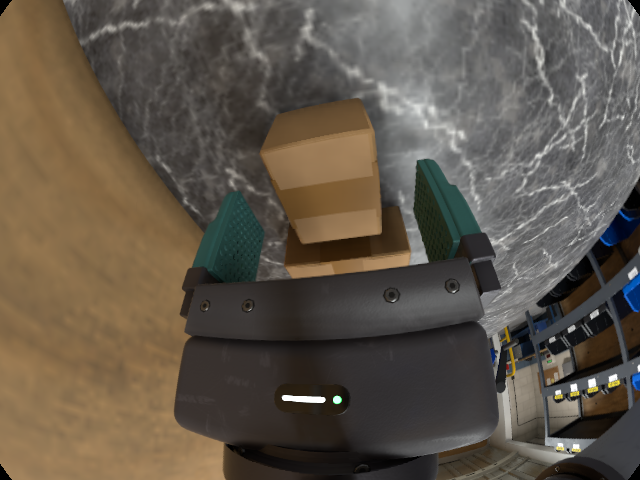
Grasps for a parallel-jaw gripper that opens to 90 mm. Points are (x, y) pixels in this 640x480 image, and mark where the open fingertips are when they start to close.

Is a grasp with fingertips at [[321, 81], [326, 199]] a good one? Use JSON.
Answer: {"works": false, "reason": "finger_hits_object"}

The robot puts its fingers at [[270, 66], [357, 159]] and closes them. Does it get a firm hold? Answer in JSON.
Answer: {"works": false, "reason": "finger_hits_object"}

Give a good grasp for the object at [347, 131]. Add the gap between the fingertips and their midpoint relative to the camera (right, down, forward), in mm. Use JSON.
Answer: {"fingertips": [[272, 190], [395, 170]], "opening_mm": 85, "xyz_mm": [8, -40, 152]}

